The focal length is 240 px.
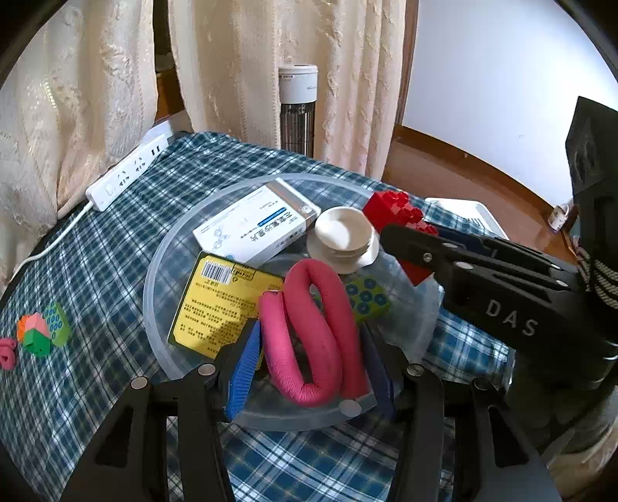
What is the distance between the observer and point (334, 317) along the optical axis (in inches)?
4.27

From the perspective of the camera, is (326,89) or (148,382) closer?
(148,382)

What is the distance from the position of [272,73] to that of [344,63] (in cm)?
51.6

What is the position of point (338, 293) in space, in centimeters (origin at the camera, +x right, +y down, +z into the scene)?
(1.4, 1.6, 11.6)

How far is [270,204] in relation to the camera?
0.206 metres

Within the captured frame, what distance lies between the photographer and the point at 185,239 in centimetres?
18.7

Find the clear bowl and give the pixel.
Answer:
(162, 278)

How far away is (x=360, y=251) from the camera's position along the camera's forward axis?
0.626ft

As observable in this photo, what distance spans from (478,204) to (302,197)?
52.8 centimetres

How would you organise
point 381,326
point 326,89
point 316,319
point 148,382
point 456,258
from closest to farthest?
1. point 148,382
2. point 456,258
3. point 316,319
4. point 381,326
5. point 326,89

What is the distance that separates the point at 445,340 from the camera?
15.9cm

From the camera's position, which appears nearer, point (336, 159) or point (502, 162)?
point (336, 159)

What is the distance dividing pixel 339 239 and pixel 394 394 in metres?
0.152

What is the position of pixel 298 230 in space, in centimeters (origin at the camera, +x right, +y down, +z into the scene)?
(-1.0, -2.6, 19.8)

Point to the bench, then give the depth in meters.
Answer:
(116,247), 0.216 meters

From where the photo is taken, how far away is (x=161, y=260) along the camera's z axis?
0.167 meters

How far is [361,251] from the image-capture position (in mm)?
191

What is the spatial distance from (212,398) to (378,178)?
154.7cm

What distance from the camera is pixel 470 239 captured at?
0.126m
